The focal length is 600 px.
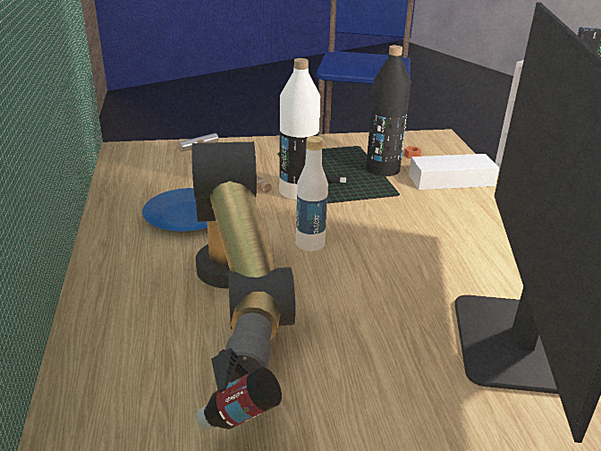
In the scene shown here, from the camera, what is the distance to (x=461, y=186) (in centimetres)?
147.5

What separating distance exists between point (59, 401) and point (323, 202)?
57.3 centimetres

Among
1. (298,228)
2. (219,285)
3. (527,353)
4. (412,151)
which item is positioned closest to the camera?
(527,353)

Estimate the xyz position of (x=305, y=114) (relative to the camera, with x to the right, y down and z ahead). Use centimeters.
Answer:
(1.1, -23.7, 129.4)

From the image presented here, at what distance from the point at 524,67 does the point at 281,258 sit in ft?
1.862

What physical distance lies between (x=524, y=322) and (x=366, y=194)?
56.5 centimetres

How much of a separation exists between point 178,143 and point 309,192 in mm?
587

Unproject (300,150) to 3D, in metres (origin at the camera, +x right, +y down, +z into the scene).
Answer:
(-0.001, -0.165, 1.336)

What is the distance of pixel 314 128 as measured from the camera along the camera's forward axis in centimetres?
132.4

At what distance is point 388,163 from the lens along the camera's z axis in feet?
4.910

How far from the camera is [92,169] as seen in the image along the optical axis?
58.22 inches

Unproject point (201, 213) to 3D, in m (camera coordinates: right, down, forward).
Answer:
(-0.168, -0.021, 1.036)

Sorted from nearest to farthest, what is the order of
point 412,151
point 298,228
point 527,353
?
1. point 527,353
2. point 298,228
3. point 412,151

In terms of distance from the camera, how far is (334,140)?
170.1cm

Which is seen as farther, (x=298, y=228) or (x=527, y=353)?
(x=298, y=228)

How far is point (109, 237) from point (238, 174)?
1.385 ft

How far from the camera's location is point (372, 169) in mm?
1520

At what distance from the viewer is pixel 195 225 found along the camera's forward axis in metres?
1.288

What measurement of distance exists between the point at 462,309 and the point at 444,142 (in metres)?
0.768

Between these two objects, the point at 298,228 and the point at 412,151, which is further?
the point at 412,151

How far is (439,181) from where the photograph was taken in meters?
1.457

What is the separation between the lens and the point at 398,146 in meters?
1.482
